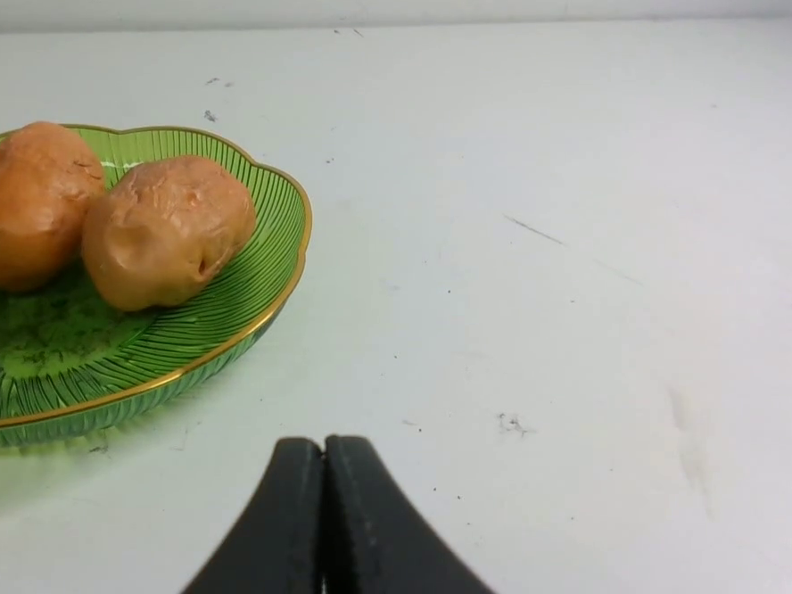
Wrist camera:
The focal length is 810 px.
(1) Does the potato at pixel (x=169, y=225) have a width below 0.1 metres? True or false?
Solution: True.
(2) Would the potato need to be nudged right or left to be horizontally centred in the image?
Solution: Right.
